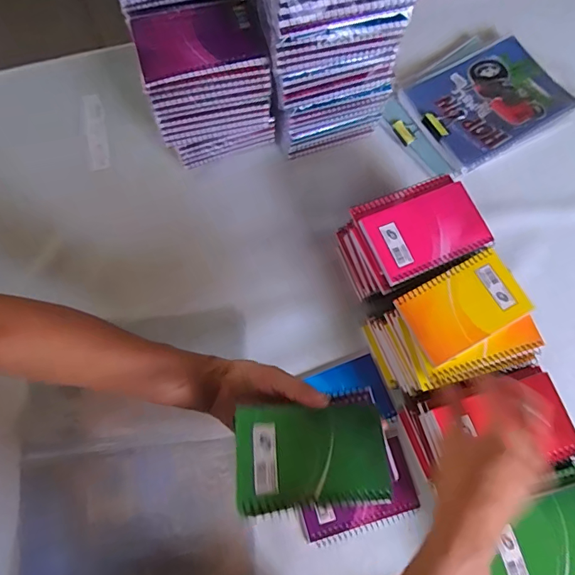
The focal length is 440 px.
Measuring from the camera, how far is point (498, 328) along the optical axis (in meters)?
0.458

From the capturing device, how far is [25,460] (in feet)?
1.618

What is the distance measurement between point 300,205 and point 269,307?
0.150 meters

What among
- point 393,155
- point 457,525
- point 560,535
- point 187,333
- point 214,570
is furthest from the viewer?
point 393,155

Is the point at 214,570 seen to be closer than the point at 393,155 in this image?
Yes

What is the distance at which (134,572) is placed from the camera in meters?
0.467

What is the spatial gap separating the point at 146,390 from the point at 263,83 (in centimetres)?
34.7

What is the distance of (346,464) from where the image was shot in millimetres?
370

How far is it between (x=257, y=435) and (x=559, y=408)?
1.024 feet

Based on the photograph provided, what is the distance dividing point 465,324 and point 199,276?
32.3 centimetres

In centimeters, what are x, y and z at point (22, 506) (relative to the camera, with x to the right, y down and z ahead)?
(-29.1, 24.1, 48.0)

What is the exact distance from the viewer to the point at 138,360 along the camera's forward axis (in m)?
0.396

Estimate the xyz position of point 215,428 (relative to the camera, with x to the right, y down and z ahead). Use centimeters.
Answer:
(-8.5, 16.6, 51.4)

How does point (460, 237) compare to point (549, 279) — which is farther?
point (549, 279)

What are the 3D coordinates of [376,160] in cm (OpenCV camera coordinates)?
(12.7, -18.2, 62.4)

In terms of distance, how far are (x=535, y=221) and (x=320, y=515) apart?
483 millimetres

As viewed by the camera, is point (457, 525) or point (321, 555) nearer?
point (457, 525)

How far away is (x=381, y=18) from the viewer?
41.4 centimetres

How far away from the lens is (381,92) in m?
0.543

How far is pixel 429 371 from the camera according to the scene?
447mm

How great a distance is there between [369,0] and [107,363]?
40.2 cm

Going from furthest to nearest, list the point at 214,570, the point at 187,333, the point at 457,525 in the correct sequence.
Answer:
1. the point at 187,333
2. the point at 214,570
3. the point at 457,525

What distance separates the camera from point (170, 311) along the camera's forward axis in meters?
0.551
